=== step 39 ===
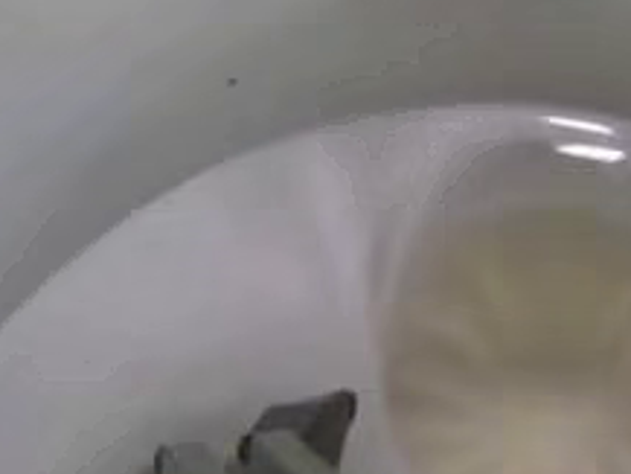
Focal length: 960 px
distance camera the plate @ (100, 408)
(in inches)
About 10.3 inches from the camera.

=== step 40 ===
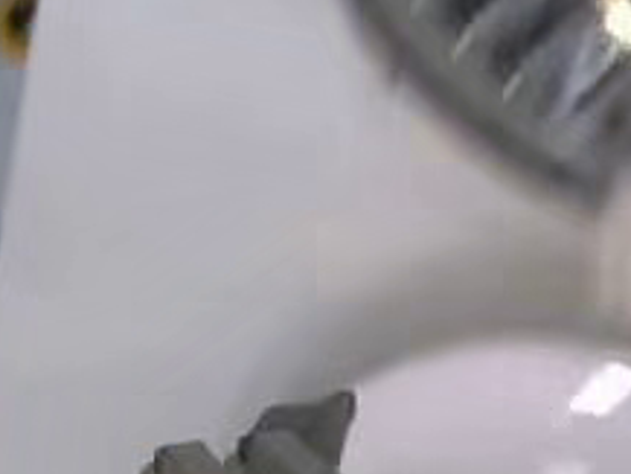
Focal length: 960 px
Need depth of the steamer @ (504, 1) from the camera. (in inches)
13.6 inches or so.

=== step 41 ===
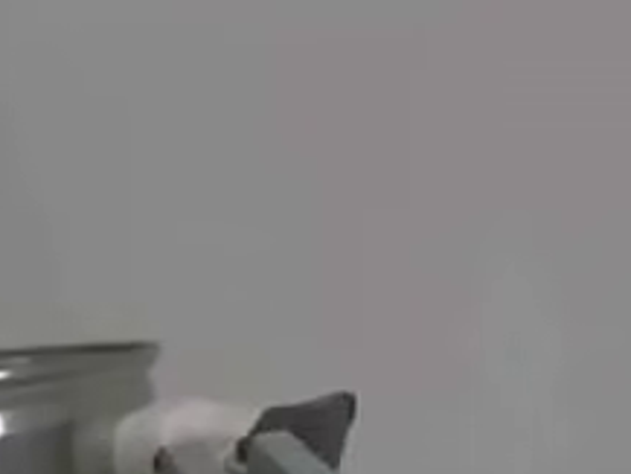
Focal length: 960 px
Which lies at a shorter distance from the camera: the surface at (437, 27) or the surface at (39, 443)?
The surface at (39, 443) is nearer.

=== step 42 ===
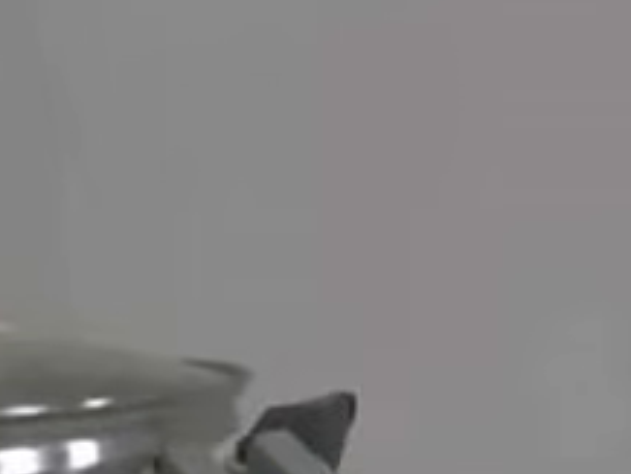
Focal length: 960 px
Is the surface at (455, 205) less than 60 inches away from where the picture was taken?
Yes

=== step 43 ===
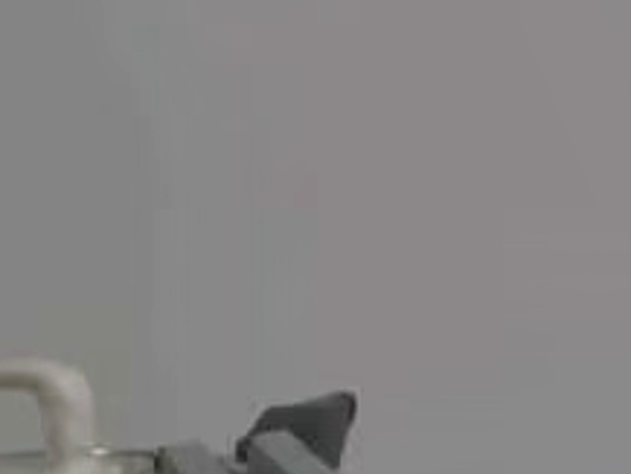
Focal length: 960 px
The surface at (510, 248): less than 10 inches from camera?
No

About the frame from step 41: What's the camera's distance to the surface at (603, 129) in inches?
The depth is 26.6 inches.

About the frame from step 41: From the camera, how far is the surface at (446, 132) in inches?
27.0 inches.

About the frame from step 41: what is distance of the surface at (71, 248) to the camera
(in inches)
The surface at (71, 248) sits about 27.9 inches away.

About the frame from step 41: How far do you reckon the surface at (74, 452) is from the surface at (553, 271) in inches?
About 17.0 inches.

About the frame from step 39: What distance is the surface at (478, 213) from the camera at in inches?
I'd estimate 10.4 inches.

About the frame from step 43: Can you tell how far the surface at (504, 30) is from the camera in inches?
The surface at (504, 30) sits about 25.4 inches away.

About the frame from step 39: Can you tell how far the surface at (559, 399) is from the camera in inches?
Around 10.2 inches.

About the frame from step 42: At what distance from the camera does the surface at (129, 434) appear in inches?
The surface at (129, 434) sits about 12.0 inches away.

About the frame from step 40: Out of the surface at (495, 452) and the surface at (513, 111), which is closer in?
The surface at (513, 111) is in front.

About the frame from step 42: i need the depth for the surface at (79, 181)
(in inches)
28.0 inches from the camera.

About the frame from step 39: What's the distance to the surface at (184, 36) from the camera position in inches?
11.3 inches, roughly.

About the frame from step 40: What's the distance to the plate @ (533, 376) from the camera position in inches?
Somewhere near 18.2 inches.

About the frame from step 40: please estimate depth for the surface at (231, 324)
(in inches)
I'd say 19.4 inches.

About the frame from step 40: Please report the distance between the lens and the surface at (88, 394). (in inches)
Roughly 19.4 inches from the viewpoint.

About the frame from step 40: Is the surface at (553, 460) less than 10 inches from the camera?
No

